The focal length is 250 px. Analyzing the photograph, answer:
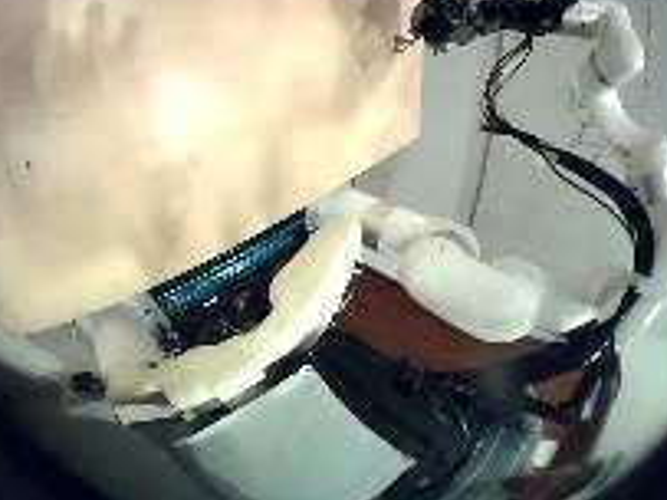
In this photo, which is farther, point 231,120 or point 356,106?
point 356,106

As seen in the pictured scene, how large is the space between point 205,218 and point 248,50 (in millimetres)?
233

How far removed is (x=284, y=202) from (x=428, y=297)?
10.97 inches

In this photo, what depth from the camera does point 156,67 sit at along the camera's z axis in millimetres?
178

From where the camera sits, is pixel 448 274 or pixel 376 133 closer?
pixel 448 274

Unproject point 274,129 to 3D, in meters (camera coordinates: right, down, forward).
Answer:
(-0.090, -0.166, 0.333)

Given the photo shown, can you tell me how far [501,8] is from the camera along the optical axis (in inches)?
7.45

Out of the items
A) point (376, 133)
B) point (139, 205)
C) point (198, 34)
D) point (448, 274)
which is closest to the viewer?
point (198, 34)

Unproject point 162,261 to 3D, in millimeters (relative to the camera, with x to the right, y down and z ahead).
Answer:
(-224, 38, 319)

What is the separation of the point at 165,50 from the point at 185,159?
0.422 ft

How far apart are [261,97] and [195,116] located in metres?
0.096

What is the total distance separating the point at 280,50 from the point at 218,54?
0.096 m

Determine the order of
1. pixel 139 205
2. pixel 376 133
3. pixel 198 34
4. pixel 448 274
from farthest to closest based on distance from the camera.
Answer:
1. pixel 376 133
2. pixel 448 274
3. pixel 139 205
4. pixel 198 34

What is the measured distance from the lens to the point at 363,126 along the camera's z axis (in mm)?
490

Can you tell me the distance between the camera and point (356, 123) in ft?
1.535

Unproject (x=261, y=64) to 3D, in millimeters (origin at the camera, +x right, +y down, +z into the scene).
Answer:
(-103, -228, 256)

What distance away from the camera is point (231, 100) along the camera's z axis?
0.261 m

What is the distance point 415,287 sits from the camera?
417 millimetres

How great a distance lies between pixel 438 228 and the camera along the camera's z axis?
1.524 feet

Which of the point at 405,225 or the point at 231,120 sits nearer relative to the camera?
the point at 231,120

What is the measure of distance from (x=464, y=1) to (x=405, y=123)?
0.452 meters

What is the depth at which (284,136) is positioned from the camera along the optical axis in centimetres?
35.3

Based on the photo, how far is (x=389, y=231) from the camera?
500mm
